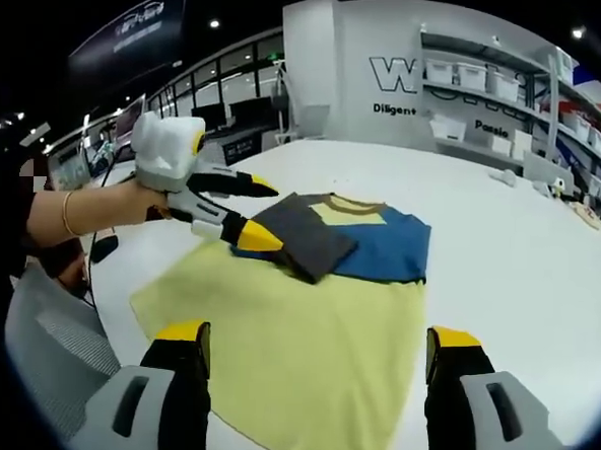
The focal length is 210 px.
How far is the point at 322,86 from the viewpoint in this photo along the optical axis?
6.976 feet

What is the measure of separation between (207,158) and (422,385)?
2.506 metres

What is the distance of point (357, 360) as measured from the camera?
0.169 meters

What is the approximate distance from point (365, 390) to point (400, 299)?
4.57 inches

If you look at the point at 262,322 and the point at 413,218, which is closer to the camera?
the point at 262,322

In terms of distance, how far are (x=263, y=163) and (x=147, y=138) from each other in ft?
2.157

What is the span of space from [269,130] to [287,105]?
38.2 centimetres

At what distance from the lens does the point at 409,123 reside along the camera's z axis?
6.948ft

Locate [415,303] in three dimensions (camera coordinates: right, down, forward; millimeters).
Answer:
(131, 90, 208)

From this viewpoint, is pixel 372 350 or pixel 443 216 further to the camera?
pixel 443 216

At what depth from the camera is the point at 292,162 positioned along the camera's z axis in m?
0.756

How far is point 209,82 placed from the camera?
3521 millimetres

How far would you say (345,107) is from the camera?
2393 millimetres

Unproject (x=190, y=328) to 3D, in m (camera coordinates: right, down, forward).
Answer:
(-0.056, 0.052, 0.089)

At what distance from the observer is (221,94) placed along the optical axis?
11.687 feet

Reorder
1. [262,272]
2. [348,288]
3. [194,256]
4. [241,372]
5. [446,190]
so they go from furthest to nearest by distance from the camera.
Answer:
[446,190] > [194,256] > [262,272] > [348,288] > [241,372]

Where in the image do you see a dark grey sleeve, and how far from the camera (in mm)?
(303, 235), 343 mm

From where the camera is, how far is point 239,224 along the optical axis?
208 mm

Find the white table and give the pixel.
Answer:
(506, 270)
